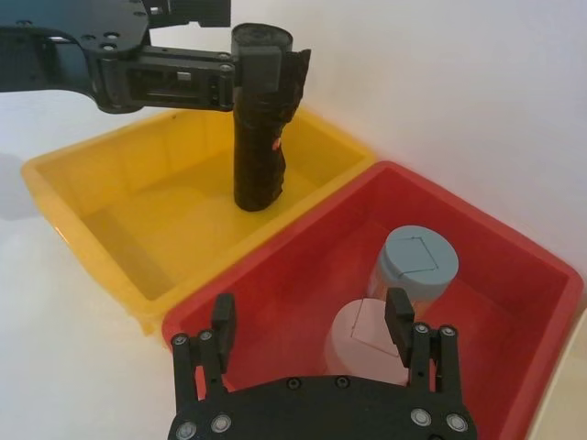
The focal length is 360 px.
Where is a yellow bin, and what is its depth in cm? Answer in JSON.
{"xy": [110, 230], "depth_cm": 32.4}
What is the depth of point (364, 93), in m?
0.336
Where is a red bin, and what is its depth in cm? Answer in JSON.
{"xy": [514, 303], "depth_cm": 29.8}
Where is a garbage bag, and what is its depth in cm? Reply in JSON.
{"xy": [260, 128], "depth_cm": 28.1}
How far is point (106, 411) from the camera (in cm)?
23.0
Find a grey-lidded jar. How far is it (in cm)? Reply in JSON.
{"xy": [420, 260], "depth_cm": 23.4}
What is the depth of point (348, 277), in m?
0.314
